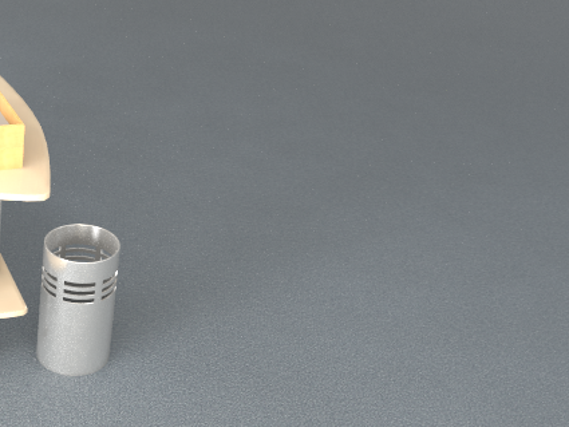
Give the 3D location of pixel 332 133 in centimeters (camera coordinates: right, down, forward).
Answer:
(20, -34, 502)

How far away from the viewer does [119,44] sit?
5573 millimetres

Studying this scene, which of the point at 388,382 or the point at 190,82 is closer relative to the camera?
the point at 388,382

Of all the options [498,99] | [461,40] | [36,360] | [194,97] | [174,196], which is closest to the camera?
[36,360]

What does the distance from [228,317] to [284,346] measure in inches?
8.1

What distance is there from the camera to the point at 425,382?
3558mm

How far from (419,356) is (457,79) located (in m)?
2.42

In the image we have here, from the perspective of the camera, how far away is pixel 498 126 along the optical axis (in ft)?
17.5

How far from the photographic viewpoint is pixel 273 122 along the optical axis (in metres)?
5.04

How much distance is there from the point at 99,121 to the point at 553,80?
7.89 feet

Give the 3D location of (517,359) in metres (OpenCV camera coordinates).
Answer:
(0.71, 0.44, 3.74)

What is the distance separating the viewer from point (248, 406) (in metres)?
3.33

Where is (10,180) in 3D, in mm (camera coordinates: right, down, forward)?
(-639, -77, 2736)

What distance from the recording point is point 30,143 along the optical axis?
9.56 ft

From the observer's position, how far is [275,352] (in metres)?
3.57

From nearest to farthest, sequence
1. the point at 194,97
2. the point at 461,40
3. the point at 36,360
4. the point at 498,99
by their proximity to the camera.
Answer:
the point at 36,360 → the point at 194,97 → the point at 498,99 → the point at 461,40

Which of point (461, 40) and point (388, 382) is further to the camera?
point (461, 40)

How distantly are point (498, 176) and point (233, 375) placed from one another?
6.12 ft

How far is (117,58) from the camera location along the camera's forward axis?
213 inches

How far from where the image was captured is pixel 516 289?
4107mm

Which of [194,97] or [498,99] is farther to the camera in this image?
[498,99]

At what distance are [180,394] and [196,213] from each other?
104 cm

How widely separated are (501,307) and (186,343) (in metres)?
1.10
